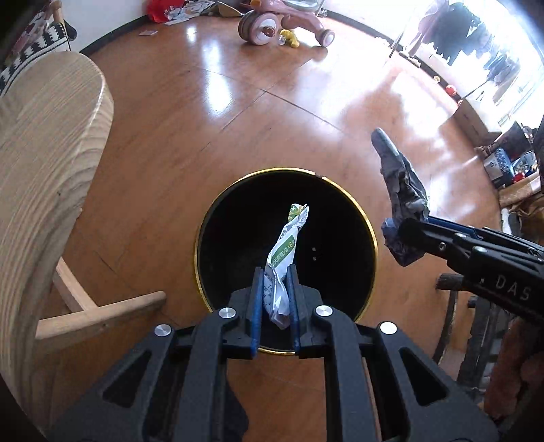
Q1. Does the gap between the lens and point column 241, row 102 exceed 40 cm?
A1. Yes

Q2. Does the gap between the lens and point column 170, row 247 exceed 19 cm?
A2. Yes

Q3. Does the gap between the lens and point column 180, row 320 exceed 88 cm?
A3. No

